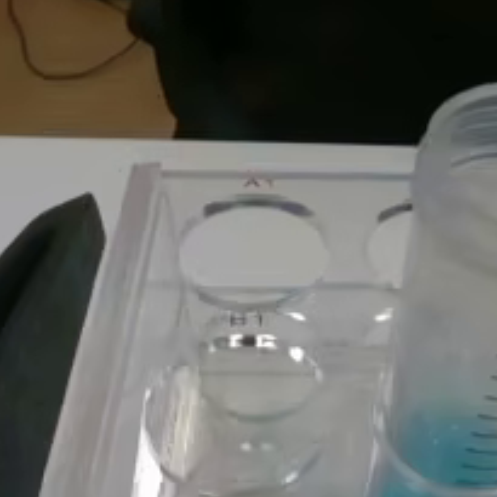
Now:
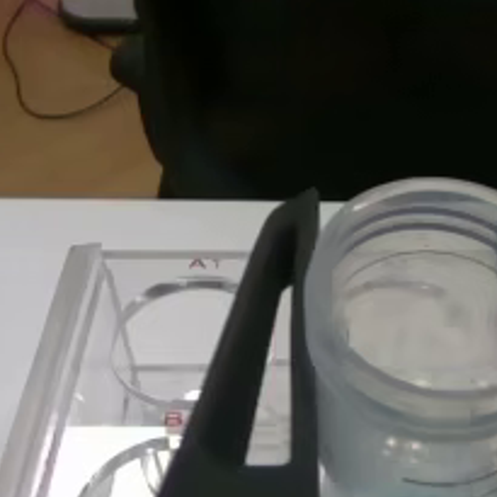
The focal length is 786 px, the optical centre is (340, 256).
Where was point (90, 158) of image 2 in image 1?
[98, 119]
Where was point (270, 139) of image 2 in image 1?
[288, 92]
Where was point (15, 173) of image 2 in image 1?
[23, 133]
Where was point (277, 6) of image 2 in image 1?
out of view
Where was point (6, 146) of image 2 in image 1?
[13, 106]
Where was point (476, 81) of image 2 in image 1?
out of view
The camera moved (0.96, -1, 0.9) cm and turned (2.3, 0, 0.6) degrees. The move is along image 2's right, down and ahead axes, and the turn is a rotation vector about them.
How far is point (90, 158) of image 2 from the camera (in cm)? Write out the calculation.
In image 1: (98, 119)
Lens distortion: small
Without the rotation = (98, 119) rotated by (-2.3, 0, -0.6) degrees = (98, 154)
Shift in x = 98 - 90 = 8 px, too small to triangulate
Depth ≈ 142.3 cm
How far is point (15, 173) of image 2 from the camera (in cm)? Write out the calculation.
In image 1: (23, 133)
Lens distortion: small
Without the rotation = (23, 133) rotated by (-2.3, 0, -0.6) degrees = (24, 168)
Shift in x = 24 - 15 = 9 px, too small to triangulate
Depth ≈ 138.9 cm
